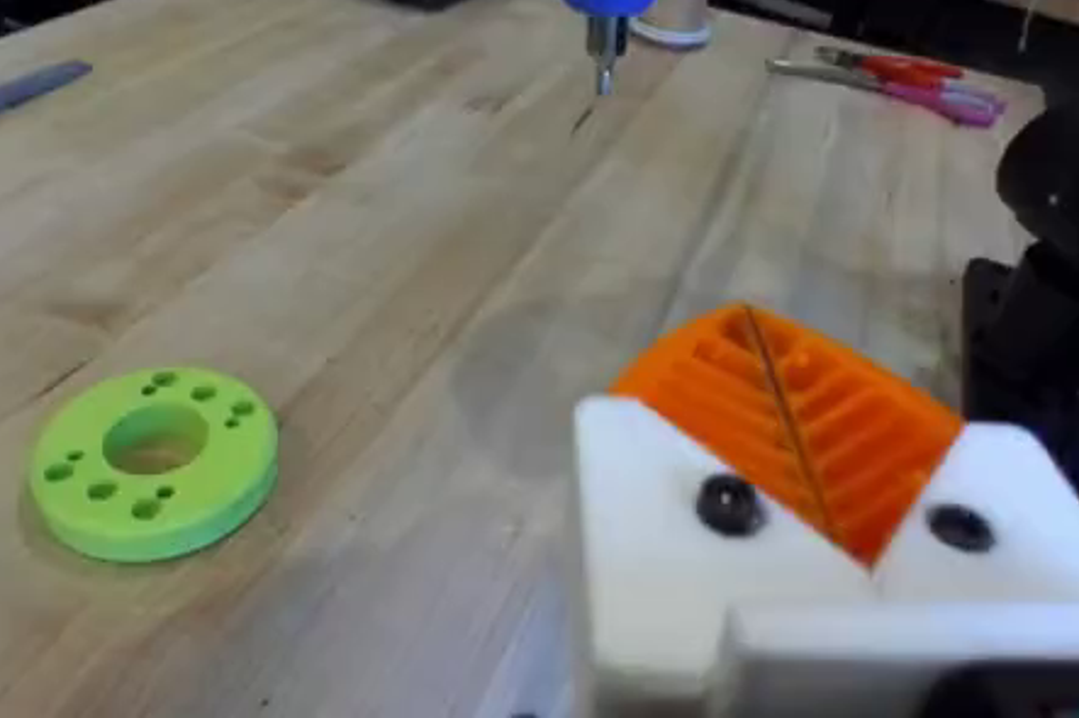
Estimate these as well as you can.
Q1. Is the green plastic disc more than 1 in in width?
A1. Yes

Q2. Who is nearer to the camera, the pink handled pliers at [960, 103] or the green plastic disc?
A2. The green plastic disc

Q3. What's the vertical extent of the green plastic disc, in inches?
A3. About 0.8 in

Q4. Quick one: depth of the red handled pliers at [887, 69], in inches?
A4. About 31.8 in

